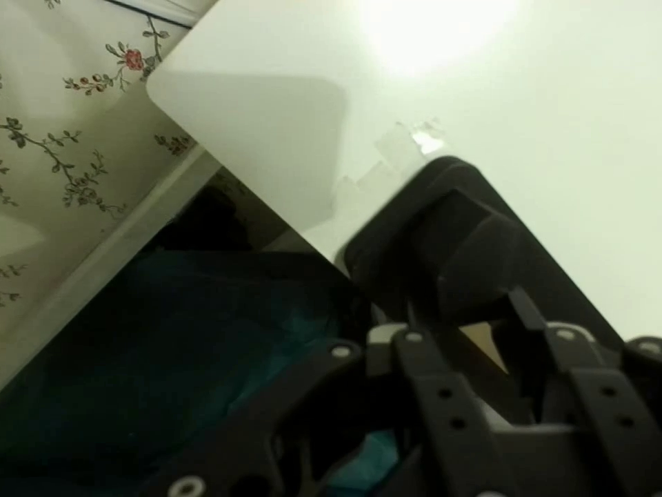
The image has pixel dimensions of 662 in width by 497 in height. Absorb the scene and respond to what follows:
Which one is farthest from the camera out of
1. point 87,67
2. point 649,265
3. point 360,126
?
point 87,67

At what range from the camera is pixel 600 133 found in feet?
0.604

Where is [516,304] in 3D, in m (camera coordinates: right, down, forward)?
(0.055, 0.017, 0.146)

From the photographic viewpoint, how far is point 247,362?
28.4cm

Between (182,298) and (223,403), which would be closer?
(223,403)

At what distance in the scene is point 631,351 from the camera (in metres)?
0.115

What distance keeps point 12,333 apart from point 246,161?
1.332 feet

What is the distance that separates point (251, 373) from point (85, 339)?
0.291ft

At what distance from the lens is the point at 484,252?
0.153 metres

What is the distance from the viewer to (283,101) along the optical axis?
0.180 meters

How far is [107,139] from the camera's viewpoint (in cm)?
43.2

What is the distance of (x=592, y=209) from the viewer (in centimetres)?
19.6

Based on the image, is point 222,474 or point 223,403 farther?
point 223,403

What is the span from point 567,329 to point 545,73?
0.100m

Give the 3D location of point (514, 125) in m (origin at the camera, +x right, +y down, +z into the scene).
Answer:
(0.068, -0.046, 0.183)

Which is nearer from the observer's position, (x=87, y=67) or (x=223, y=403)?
(x=223, y=403)

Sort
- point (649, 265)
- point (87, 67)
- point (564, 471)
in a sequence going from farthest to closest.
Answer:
1. point (87, 67)
2. point (649, 265)
3. point (564, 471)

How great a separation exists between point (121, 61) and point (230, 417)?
1.265 ft

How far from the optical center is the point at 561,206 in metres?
0.195

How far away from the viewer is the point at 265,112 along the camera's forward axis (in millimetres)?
182

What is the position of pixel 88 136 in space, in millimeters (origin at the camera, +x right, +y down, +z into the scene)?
(-195, -91, 428)

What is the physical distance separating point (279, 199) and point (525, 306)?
3.91 inches

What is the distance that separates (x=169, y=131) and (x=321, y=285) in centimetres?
20.7
